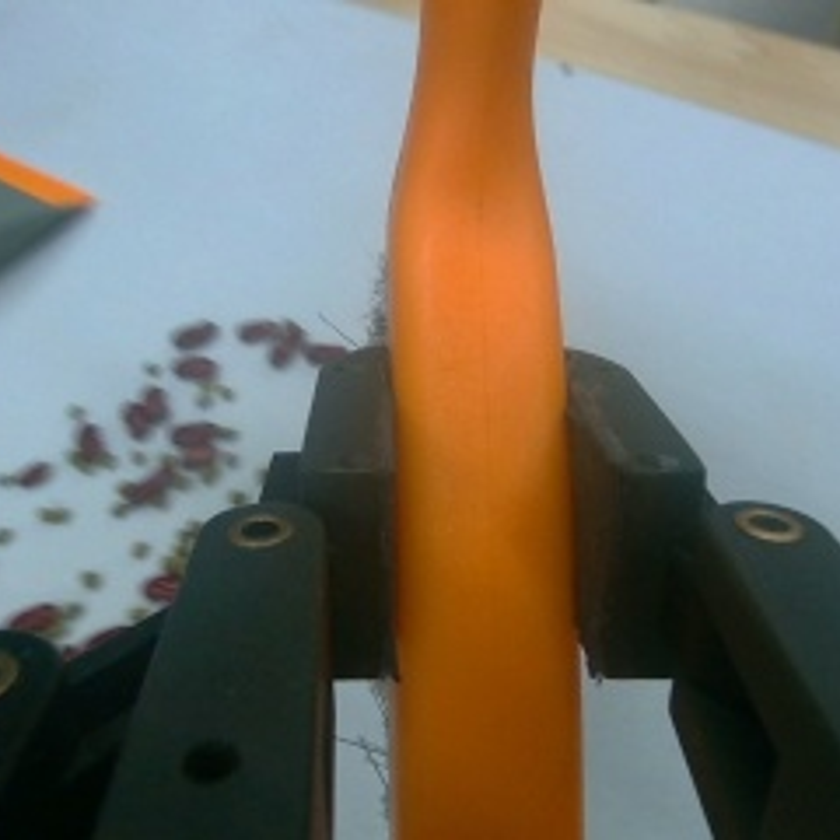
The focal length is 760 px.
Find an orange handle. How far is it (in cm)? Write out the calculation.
Position in the image: (488, 754)
Endpoints: (398, 420), (562, 419)
Span in pixels = sqrt((562 - 398)**2 + (420 - 419)**2) = 164 px
Actual span ~ 1.9 cm
Distance = focal length * actual span / span in pixels = 760 * 1.9 / 164 = 8.8 cm
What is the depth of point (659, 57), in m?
0.371
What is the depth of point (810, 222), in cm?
28.8
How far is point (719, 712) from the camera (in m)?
0.070
